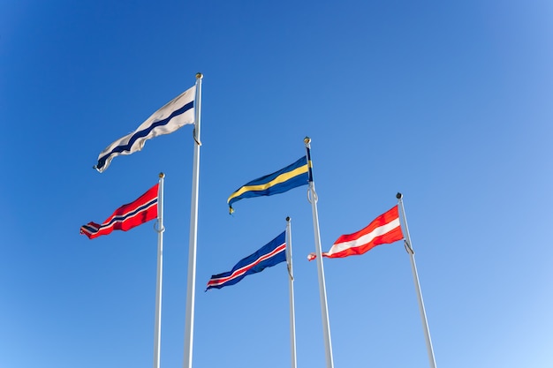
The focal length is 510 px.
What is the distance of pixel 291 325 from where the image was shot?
2020cm

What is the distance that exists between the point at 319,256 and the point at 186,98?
6633 millimetres

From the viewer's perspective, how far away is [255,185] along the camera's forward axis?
18734mm

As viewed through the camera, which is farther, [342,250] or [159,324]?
[342,250]

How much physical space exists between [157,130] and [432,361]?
12.2 m

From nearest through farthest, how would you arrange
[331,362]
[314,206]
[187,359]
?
[187,359] → [331,362] → [314,206]

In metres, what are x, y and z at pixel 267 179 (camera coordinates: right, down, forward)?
(-0.34, -0.16, 18.64)

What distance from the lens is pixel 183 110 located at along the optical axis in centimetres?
1619

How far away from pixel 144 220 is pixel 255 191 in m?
4.09

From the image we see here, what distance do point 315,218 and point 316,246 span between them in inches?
43.6

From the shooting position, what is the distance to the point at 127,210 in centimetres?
1836

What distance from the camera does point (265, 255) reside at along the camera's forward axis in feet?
67.9

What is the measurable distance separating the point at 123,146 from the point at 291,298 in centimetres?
889

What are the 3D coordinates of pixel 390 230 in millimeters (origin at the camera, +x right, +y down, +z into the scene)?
(4483, 1835, 19891)

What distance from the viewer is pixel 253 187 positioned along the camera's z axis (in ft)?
61.4

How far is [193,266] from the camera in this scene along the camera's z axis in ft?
43.1

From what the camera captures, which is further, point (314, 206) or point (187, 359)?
point (314, 206)

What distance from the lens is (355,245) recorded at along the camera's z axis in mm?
19484

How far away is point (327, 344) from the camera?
14648 mm

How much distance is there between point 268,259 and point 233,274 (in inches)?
59.8

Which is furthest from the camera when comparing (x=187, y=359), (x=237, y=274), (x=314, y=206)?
(x=237, y=274)

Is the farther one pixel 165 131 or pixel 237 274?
pixel 237 274

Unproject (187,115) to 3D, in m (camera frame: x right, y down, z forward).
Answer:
(-2.80, -2.18, 16.03)
